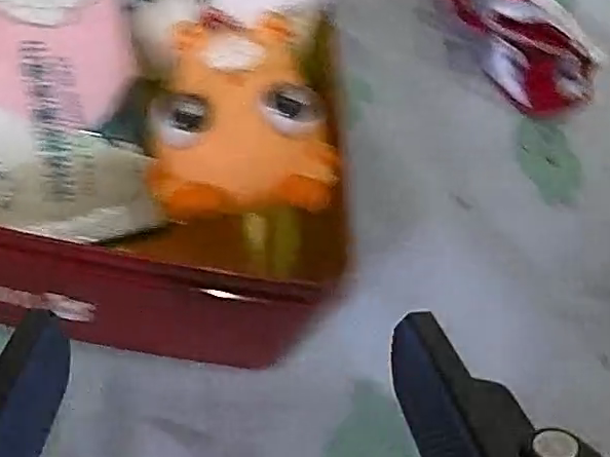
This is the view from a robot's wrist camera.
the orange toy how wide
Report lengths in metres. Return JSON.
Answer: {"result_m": 0.05}
